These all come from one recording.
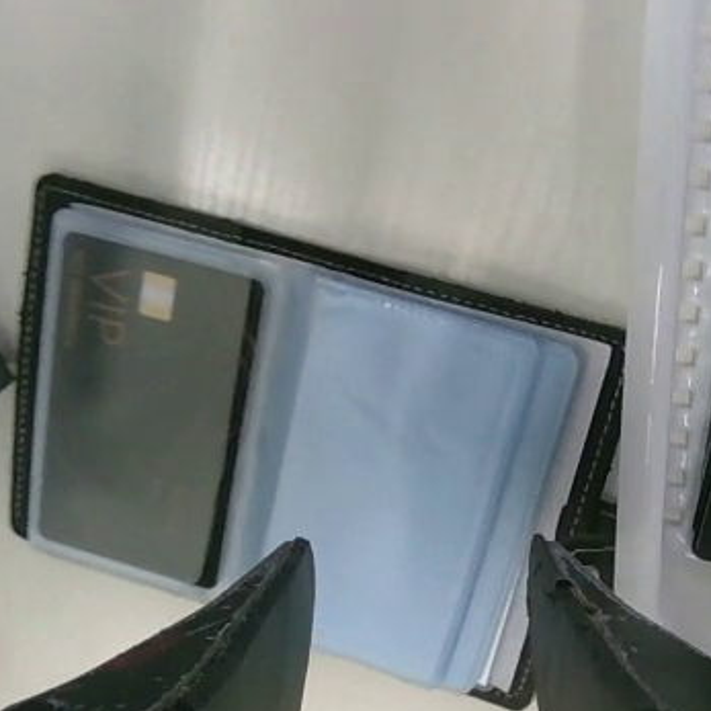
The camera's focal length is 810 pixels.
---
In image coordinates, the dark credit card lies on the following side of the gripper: left.
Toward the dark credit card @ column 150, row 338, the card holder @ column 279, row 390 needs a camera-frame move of 1.3 in left, 0.5 in up and 0.2 in forward.
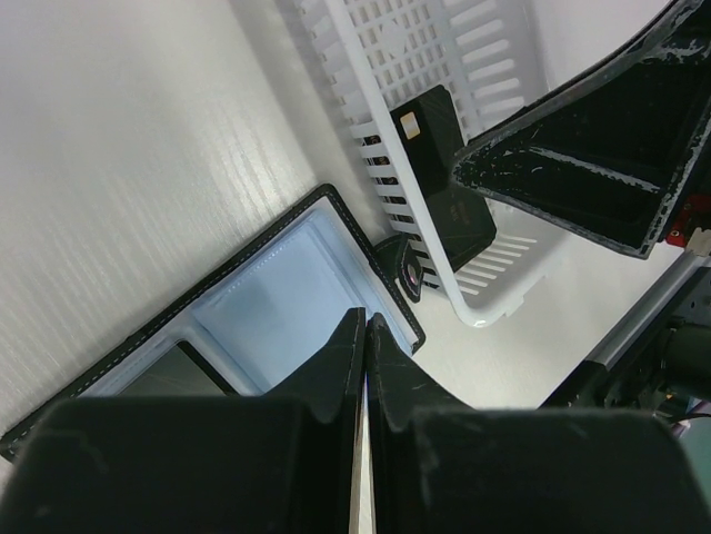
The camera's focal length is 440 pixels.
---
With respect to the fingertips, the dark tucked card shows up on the right side of the frame.
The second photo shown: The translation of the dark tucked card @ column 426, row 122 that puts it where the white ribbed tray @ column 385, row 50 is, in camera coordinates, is 0.8 in left, 1.3 in up and 0.2 in back.
